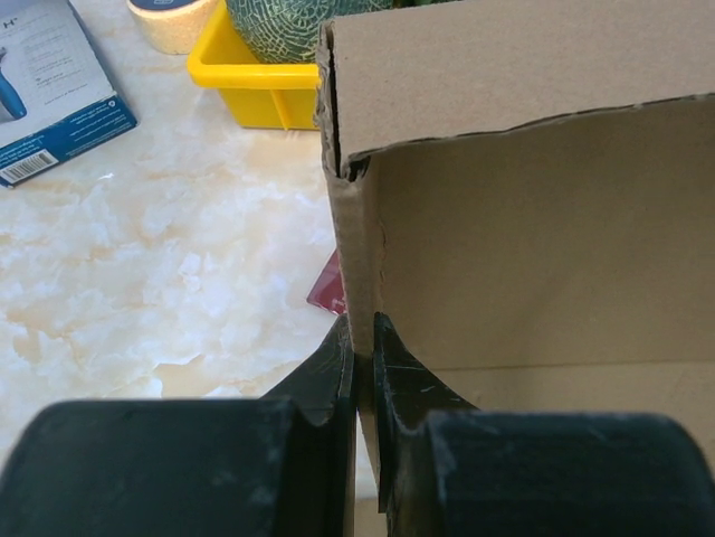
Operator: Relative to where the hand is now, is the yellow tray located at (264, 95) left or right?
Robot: left
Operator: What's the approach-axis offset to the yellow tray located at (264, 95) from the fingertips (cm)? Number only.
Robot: 20.5
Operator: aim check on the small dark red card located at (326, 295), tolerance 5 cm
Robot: no
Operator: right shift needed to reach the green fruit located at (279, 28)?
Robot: no
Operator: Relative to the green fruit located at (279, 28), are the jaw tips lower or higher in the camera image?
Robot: lower
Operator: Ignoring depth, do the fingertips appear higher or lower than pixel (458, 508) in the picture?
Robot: higher
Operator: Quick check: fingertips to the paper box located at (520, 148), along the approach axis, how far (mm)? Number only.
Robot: 47
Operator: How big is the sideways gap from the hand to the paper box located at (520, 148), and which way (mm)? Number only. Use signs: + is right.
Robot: +52
